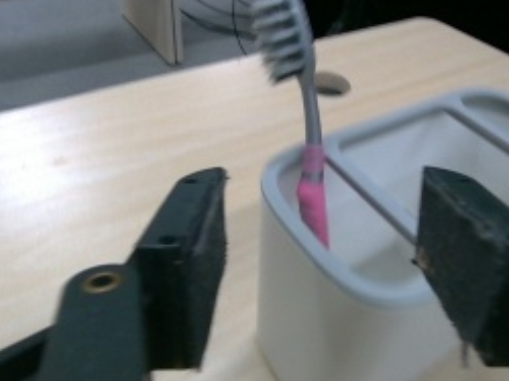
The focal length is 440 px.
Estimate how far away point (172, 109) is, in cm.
39.0
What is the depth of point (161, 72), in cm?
172.6
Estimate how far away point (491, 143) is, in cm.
20.8
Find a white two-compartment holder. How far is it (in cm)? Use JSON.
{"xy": [357, 335], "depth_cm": 14.7}
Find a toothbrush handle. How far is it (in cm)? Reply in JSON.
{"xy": [312, 184], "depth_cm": 16.6}
